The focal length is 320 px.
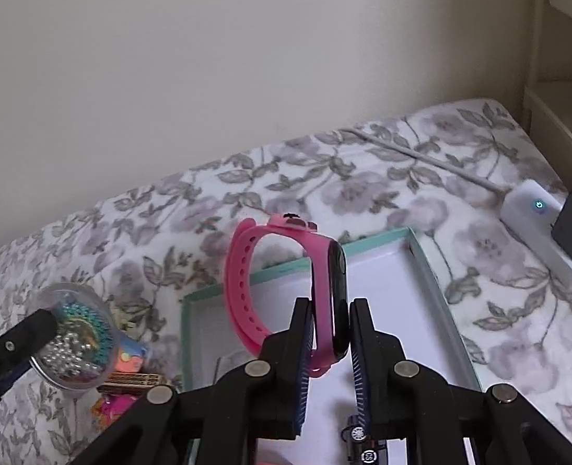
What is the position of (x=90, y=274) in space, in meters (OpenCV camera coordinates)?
(-0.308, 0.066, 0.432)

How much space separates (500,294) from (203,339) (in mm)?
287

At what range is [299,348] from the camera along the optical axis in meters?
0.091

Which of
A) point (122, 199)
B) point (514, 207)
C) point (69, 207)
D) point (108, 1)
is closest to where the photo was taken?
point (514, 207)

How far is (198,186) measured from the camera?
0.458 metres

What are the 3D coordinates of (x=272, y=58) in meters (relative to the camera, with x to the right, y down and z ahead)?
(-0.023, -0.228, 0.381)

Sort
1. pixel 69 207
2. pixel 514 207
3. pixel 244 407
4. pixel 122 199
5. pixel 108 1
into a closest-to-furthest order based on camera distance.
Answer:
pixel 244 407, pixel 514 207, pixel 108 1, pixel 122 199, pixel 69 207

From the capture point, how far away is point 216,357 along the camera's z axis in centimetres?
29.2

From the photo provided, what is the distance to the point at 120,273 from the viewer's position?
0.406 meters

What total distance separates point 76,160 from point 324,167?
44.5 centimetres

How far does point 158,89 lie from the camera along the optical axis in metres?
0.403

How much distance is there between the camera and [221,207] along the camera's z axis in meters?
0.414

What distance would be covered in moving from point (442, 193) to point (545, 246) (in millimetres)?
129

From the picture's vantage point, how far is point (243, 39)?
36.0cm

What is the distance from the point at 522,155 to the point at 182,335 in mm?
437

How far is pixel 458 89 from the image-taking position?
403 millimetres

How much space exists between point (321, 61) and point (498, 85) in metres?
0.291

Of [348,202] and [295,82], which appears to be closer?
[348,202]

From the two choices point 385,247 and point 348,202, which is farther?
point 348,202

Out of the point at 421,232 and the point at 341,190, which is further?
the point at 341,190

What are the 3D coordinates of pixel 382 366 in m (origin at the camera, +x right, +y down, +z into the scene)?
(0.025, 0.037, 0.080)

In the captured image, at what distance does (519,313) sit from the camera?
0.221 m

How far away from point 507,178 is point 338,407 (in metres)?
0.305
